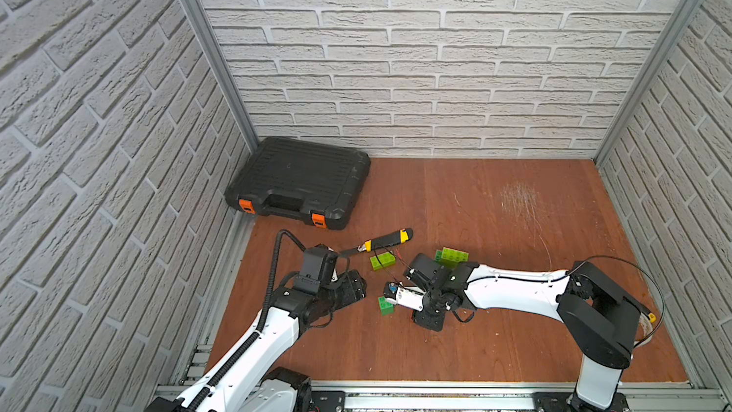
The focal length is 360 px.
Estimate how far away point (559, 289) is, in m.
0.51
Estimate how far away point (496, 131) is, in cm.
119.1
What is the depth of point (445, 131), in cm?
119.1
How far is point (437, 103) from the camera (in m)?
1.11
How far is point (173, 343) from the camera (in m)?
0.83
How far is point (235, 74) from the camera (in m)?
1.03
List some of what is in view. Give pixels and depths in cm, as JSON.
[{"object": "black plastic tool case", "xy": [288, 177], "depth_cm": 107.9}]
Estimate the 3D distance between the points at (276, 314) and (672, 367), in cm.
88.2
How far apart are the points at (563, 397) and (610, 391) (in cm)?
22.1
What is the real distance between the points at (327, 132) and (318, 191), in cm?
25.3
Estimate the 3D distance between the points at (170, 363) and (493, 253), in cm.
83.8
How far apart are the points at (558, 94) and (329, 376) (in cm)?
99.7
